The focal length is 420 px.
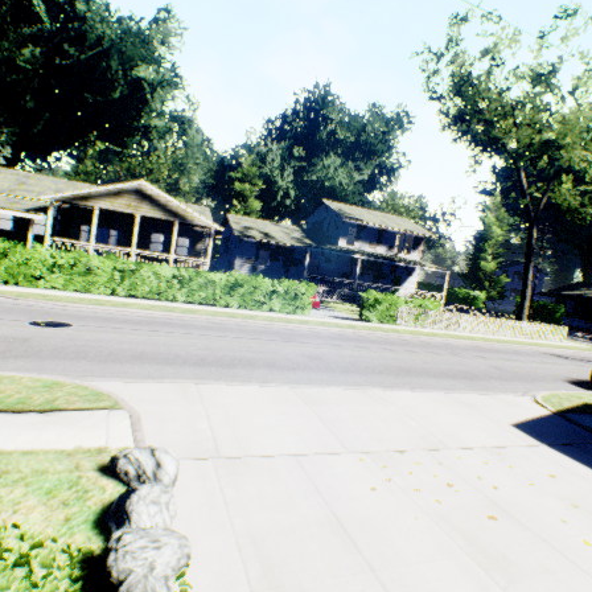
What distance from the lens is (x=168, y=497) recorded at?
4682 millimetres

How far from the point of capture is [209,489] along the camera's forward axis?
544 cm

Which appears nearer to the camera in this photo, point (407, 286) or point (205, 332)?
point (205, 332)

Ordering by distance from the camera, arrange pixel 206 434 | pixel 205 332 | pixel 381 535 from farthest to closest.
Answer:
pixel 205 332 → pixel 206 434 → pixel 381 535

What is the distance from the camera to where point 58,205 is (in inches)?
1191

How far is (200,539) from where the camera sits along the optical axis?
450 cm

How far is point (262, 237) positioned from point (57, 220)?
1609cm

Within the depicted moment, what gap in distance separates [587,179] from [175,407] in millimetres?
35293

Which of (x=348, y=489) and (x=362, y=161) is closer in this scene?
(x=348, y=489)

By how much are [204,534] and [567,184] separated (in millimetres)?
33701

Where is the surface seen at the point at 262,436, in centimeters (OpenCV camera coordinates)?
(-53, 234, 715)

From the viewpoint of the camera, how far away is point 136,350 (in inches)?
455

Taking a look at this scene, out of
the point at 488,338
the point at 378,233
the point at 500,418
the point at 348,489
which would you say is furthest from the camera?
the point at 378,233

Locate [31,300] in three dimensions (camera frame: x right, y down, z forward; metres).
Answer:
(-9.70, 0.15, 16.44)

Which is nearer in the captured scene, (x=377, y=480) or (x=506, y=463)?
(x=377, y=480)

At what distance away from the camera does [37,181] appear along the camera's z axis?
34476 mm

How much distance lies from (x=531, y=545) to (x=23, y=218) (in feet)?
118

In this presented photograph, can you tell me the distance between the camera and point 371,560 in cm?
446

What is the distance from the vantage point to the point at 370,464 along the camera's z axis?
21.9 feet

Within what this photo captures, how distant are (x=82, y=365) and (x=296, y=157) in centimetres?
5638

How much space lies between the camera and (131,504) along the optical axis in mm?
4376

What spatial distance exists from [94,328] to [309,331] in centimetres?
887

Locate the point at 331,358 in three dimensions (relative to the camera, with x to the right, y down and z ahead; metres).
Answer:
(1.20, 2.06, 13.91)
